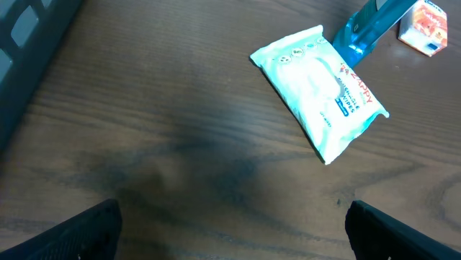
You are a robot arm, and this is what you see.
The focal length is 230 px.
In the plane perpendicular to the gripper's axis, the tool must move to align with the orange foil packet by 24.5 cm to the right and 5.3 cm up.
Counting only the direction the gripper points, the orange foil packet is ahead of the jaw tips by 25.1 cm.
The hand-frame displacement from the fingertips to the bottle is 13.6 cm to the right, 6.9 cm up and 17.7 cm forward.
